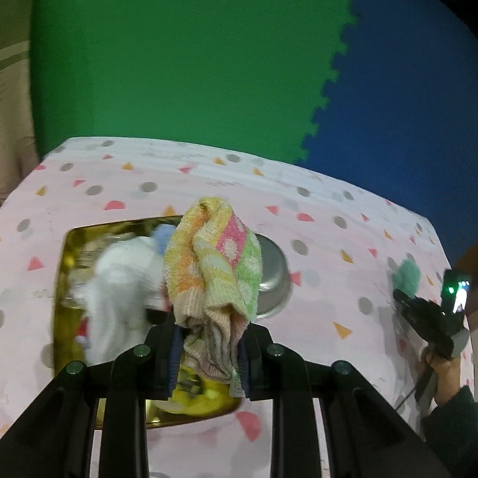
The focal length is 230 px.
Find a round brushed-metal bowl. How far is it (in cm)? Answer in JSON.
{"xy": [275, 284], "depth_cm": 26.3}
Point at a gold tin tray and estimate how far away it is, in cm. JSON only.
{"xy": [203, 399], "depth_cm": 17.5}
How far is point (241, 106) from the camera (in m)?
0.437
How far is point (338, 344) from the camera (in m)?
0.259
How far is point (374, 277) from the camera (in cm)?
33.7
